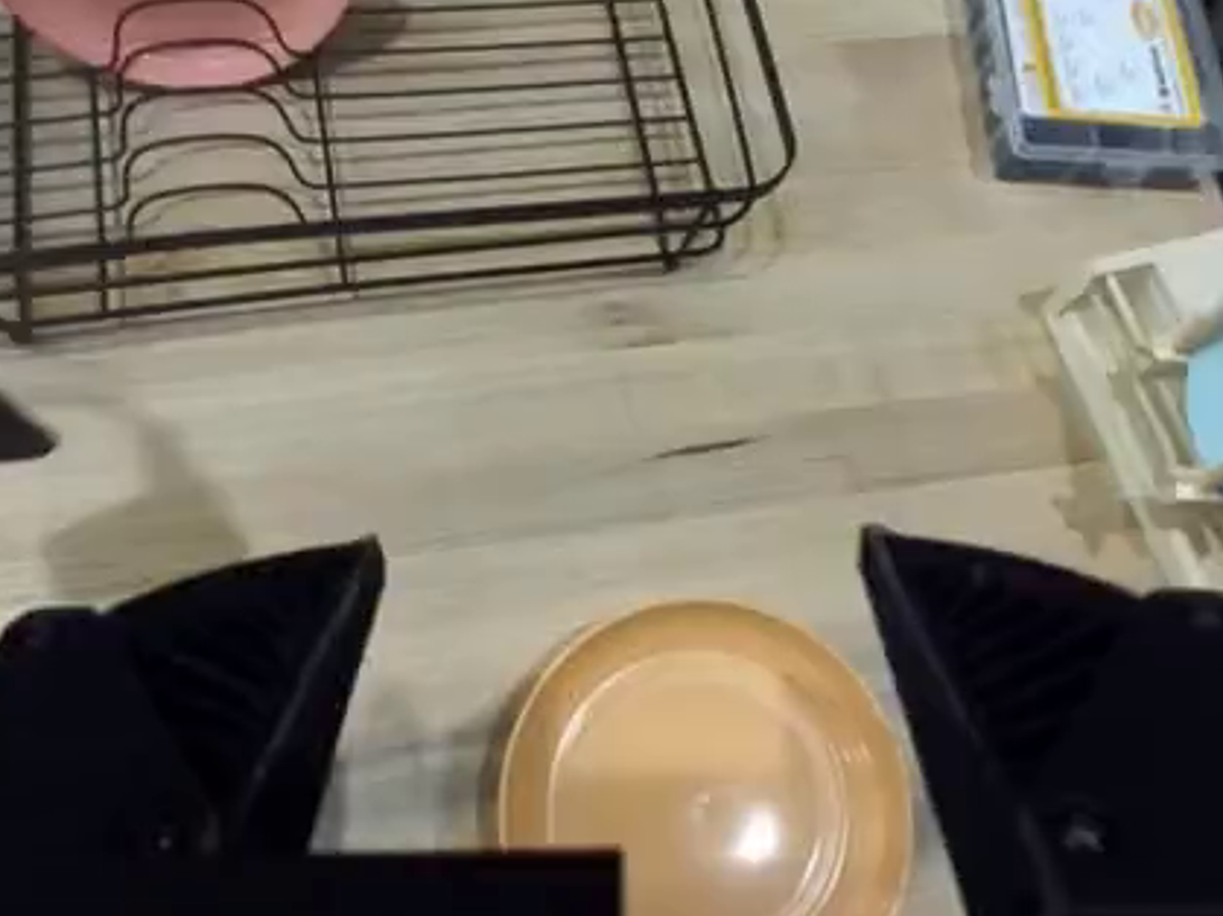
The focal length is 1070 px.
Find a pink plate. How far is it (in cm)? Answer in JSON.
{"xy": [103, 1], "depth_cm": 52.1}
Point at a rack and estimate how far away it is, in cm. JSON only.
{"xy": [529, 123], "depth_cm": 58.0}
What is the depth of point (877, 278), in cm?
57.6
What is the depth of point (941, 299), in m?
0.576
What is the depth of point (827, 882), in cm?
46.4
